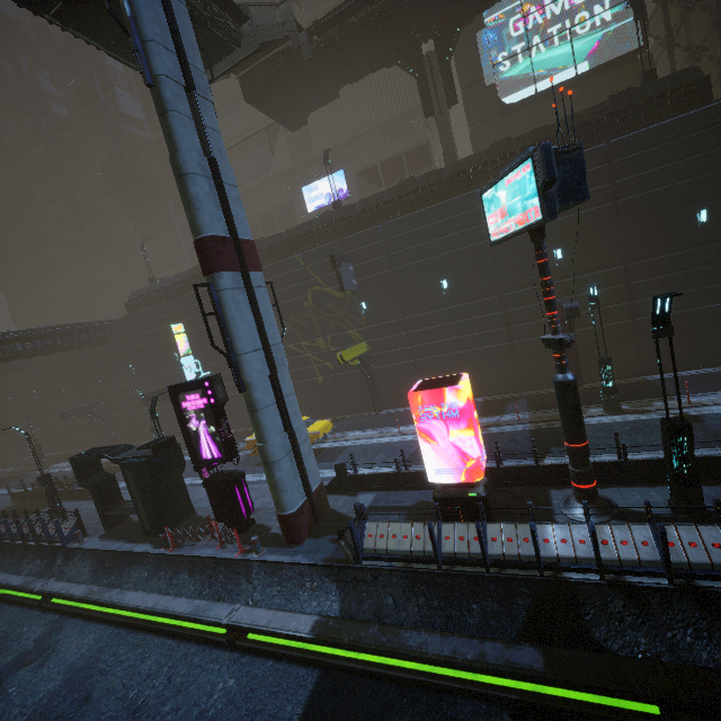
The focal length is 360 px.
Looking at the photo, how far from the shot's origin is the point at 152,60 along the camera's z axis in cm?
1003

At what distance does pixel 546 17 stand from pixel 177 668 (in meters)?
40.3

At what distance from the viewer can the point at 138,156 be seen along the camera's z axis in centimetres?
4372

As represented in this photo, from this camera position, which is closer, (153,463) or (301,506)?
(301,506)

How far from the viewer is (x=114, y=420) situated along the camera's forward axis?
3694 cm

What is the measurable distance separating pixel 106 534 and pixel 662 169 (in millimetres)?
31004

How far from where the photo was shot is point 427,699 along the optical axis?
7445mm

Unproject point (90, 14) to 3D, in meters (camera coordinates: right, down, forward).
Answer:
(-10.12, -13.00, 13.52)

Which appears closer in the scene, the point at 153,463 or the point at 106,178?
the point at 153,463

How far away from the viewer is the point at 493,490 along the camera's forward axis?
12.2 metres

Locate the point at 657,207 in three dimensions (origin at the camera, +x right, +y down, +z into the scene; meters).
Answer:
(14.40, -7.40, 17.48)

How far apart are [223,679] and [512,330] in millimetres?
19637

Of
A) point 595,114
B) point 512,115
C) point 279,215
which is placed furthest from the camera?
point 279,215

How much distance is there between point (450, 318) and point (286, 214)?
27.9m

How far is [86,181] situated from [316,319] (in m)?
47.1

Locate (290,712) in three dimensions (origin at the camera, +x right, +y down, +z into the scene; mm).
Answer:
(-1537, 7687, 7871)

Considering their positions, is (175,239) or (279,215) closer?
(279,215)

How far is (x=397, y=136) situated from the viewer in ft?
124

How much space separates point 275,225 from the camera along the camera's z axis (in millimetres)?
42406

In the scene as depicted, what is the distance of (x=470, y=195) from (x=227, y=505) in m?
19.6

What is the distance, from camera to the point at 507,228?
9.38 meters

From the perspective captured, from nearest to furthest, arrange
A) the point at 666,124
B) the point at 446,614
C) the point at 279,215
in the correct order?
the point at 446,614 < the point at 666,124 < the point at 279,215

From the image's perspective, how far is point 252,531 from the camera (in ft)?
44.7
